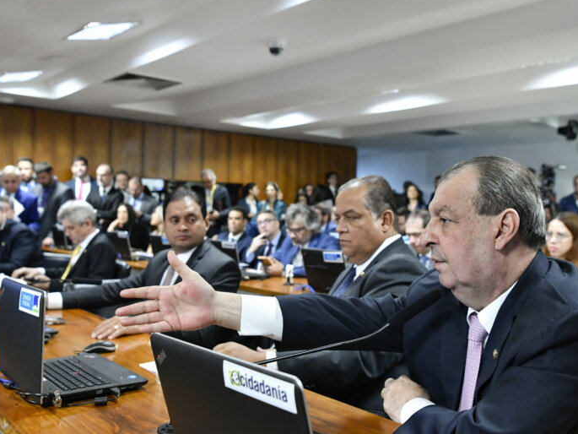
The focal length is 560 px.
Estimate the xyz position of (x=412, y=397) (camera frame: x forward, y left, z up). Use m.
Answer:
(1.30, -0.29, -0.42)

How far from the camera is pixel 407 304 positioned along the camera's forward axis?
154 centimetres

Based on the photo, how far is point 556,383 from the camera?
999 millimetres

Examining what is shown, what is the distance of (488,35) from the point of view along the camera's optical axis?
4773 millimetres

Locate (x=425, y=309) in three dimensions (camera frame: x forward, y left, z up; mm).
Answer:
(1398, -342, -231)

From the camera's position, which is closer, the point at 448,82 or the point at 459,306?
the point at 459,306

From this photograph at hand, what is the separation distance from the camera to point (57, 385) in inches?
61.4

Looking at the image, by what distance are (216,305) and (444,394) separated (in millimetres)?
597

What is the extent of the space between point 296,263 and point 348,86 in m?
2.76

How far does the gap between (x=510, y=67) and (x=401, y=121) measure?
4.46 m

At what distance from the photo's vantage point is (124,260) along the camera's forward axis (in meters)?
5.72

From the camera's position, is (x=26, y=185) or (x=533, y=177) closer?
(x=533, y=177)

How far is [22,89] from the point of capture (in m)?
7.98

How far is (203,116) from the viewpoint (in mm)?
9578

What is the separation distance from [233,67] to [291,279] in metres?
3.30

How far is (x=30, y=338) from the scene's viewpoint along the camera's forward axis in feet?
4.95

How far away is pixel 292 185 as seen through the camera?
499 inches

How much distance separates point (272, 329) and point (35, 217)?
6.24m

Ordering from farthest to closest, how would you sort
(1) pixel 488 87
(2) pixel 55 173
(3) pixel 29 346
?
1. (2) pixel 55 173
2. (1) pixel 488 87
3. (3) pixel 29 346

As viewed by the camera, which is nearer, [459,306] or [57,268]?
[459,306]

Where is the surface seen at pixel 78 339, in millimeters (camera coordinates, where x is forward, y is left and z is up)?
(2218, 833, -482)

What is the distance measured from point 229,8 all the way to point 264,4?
0.41m

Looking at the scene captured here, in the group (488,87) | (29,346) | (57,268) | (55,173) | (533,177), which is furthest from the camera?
(55,173)
